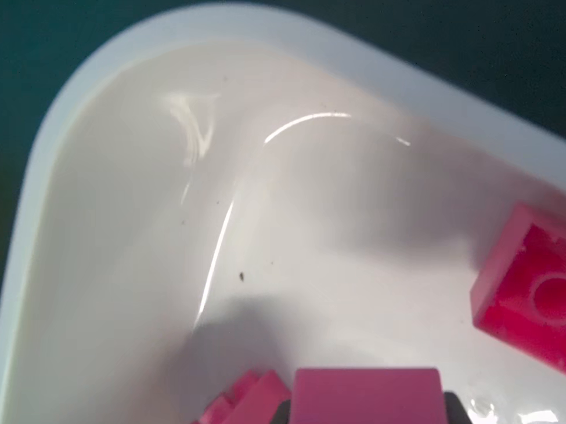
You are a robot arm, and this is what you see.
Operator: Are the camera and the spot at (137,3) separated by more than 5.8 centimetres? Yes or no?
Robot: Yes.
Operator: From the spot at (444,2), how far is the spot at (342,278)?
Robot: 8.6 centimetres.
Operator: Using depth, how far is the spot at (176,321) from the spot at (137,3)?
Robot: 10.3 centimetres.
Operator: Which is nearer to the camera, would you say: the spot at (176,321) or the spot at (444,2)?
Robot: The spot at (444,2).
